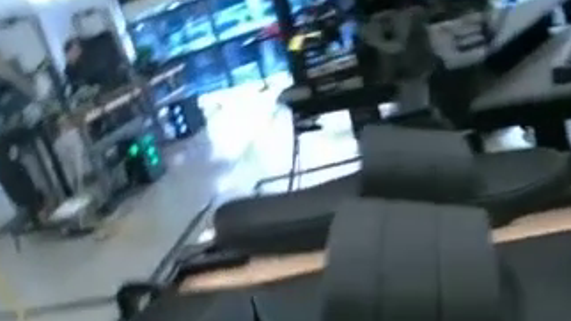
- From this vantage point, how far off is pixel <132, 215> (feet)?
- 12.4 feet.
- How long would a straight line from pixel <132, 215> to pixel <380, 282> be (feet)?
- 12.1 feet.
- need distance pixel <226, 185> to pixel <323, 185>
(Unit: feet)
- 11.0 feet.
